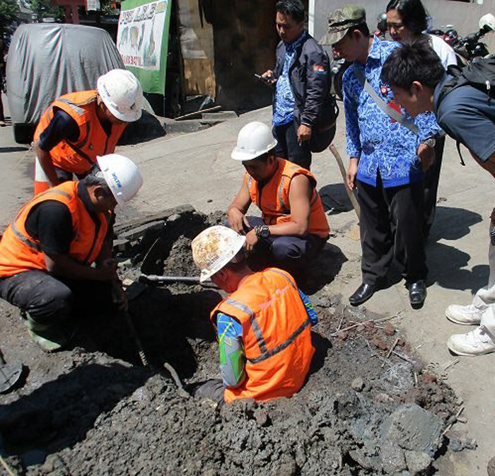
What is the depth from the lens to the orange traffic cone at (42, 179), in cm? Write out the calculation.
Edge pixels: (35, 157), (35, 195)
Real size across the line of sight: about 32.8 cm
Size in the image = 195 - 157 = 38 px
Focal length: about 470 px
Depth = focal length * real size / size in the image = 470 * 32.8 / 38 = 405.7 cm
